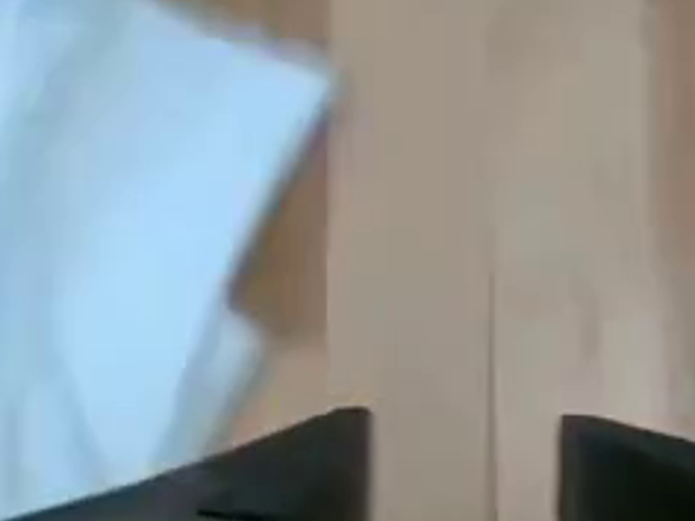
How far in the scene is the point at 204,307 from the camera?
0.244 metres

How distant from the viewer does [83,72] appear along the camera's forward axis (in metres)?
0.250

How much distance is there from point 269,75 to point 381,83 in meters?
0.032

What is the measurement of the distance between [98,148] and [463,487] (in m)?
0.127

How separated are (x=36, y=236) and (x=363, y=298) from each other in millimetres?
85

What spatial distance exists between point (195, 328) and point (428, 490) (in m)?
0.072

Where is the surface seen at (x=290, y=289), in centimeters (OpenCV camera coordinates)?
(-1.5, 0.8, 25.2)

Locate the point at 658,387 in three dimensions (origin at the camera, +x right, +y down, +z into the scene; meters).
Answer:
(0.081, 0.033, 0.243)

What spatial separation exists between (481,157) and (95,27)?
0.351ft

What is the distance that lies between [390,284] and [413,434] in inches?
1.56

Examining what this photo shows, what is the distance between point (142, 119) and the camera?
247 millimetres

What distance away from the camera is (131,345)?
0.239 m

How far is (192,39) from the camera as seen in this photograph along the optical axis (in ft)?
0.830

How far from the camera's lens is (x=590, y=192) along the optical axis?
0.836ft

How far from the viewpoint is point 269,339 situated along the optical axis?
0.816ft

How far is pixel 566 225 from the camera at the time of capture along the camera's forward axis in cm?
25.3

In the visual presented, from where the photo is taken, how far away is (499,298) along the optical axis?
250mm

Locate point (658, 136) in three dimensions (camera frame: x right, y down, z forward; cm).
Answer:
(8.5, -3.3, 25.7)
